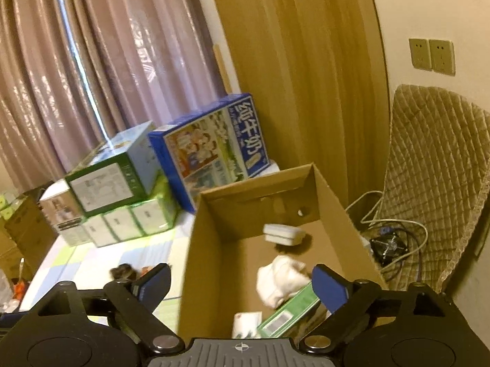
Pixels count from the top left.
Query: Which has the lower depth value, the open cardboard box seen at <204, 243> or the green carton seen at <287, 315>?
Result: the green carton
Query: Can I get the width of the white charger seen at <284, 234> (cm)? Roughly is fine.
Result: 4 centimeters
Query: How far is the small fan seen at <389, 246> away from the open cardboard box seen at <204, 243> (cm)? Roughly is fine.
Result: 65 centimeters
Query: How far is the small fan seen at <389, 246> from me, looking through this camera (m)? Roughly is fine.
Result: 0.75 meters
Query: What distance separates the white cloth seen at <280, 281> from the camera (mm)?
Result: 359 millimeters
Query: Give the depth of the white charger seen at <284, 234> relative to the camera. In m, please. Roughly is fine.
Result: 0.43 meters
